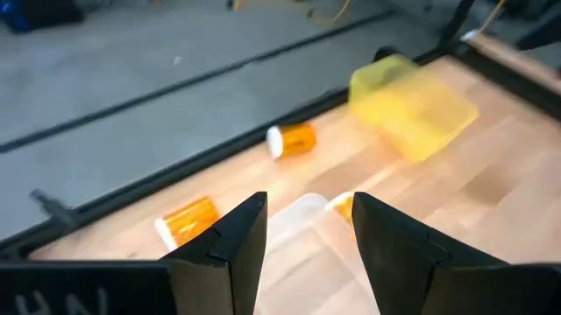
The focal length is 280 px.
**farther from camera: point (94, 235) than point (362, 45)?**
no

**How far does the camera sit from point (6, 134)? Give it in centimetres.**
138 centimeters

**I wonder if point (326, 38) is further away from the camera than point (133, 56).**
yes

**what depth is point (330, 81) at
Give it in centimetres.**
196 centimeters

